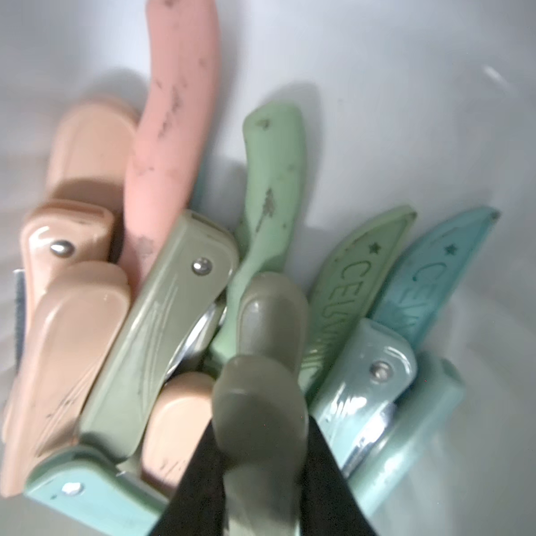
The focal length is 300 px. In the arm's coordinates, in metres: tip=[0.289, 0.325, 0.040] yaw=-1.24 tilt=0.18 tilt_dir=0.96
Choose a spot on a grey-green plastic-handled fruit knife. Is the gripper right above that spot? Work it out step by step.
Grey-green plastic-handled fruit knife: at (265, 361)
Going straight down, the gripper lands at: (268, 433)
Offset right in the image ≈ -0.001 m
Offset up in the image ≈ 0.029 m
Image right, in the arm's axes = (cos(yaw), sin(yaw)) = (cos(-1.24), sin(-1.24)) = (0.325, -0.946)
Image up, in the arm's axes = (-sin(yaw), cos(yaw)) = (0.946, 0.325)
Move = offset right × image right + offset up × image up = -0.001 × (0.325, -0.946) + 0.029 × (0.946, 0.325) = (0.027, 0.010) m
Goal = tip + move = (0.289, 0.325) + (0.027, 0.010) = (0.316, 0.335) m
Distance to move = √(0.027² + 0.010²) = 0.029 m
Lined up (within 0.02 m)? 0.029 ≥ 0.02, so no
